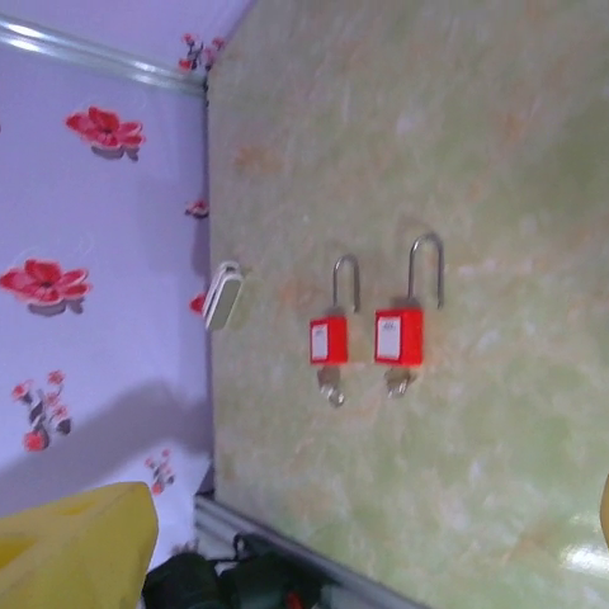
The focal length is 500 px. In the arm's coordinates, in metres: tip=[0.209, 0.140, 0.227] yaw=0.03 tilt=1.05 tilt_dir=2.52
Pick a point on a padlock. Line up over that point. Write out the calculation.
Padlock: at (399, 326)
Spot straight below the gripper: right of the image
Error right in the image: about -0.225 m
Error up in the image: about 0.055 m
Image right, in the arm's axes = (cos(yaw), sin(yaw)) = (cos(0.03), sin(0.03)) = (1.000, 0.030)
Image up, in the arm's axes = (-sin(yaw), cos(yaw)) = (-0.030, 1.000)
Move = error right * image right + error up * image up = -0.225 * (1.000, 0.030) + 0.055 * (-0.030, 1.000) = (-0.227, 0.048) m
New position = tip + move = (0.209, 0.140) + (-0.227, 0.048) = (-0.018, 0.188) m
Distance to move = sqrt((-0.227)^2 + 0.048^2) = 0.232 m
Lined up already (within 0.02 m)? 0.232 >= 0.02, so no
